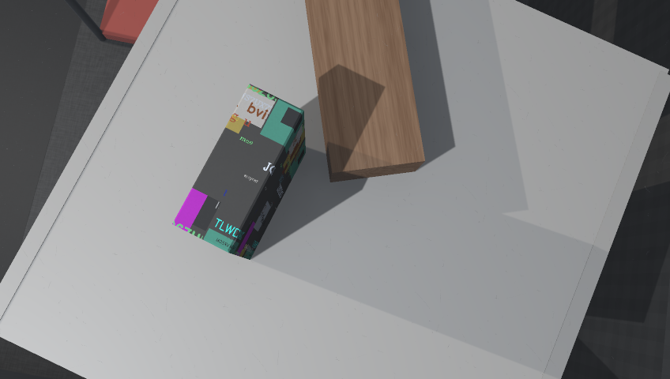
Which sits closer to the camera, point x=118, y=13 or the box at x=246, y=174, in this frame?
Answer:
box at x=246, y=174
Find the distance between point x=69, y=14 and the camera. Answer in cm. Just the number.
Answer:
167.4
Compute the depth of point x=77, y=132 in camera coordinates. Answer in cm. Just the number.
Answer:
87.7
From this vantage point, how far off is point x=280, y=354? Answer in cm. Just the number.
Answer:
30.5
